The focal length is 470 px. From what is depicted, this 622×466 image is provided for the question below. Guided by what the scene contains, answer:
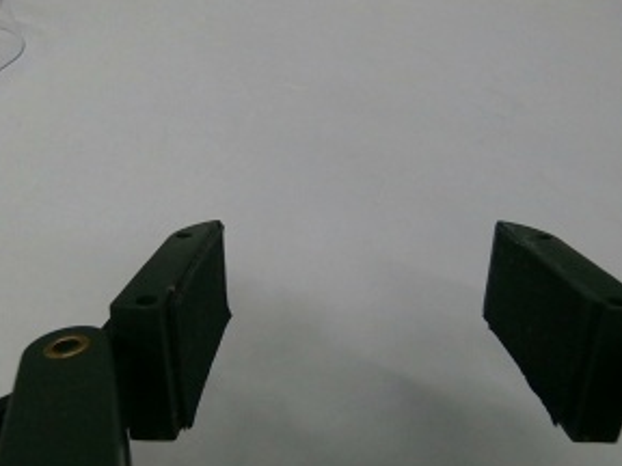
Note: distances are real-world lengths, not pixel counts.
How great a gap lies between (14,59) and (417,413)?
0.680 ft

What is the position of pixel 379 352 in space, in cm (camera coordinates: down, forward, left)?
(3.2, 12.4, -1.8)

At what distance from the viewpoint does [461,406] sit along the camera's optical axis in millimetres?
116

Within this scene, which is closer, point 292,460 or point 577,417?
point 577,417

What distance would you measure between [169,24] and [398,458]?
8.27 inches

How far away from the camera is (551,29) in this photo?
257 millimetres

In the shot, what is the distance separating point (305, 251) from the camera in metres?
0.144

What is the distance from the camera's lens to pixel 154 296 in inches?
2.66

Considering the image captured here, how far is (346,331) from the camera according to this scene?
127 mm

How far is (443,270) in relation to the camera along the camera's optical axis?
0.143 m

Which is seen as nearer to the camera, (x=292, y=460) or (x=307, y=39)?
(x=292, y=460)

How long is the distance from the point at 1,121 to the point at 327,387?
0.150 meters

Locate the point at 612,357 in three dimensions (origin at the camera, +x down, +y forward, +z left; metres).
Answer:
(0.018, 0.066, -0.043)

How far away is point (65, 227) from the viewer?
14.2cm

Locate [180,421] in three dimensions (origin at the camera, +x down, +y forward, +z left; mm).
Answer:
(29, 71, 20)

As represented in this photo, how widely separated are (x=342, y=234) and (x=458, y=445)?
0.224 ft

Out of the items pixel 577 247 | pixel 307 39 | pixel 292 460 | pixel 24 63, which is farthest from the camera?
pixel 307 39

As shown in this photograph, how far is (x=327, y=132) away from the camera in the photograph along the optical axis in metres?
0.181

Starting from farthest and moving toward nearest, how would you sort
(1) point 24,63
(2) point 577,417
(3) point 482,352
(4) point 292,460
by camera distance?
(1) point 24,63 → (3) point 482,352 → (4) point 292,460 → (2) point 577,417

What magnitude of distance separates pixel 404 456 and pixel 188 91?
0.507 ft

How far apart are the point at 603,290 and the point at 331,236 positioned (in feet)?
0.290

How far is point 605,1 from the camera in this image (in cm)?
28.8

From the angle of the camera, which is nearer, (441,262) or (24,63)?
(441,262)
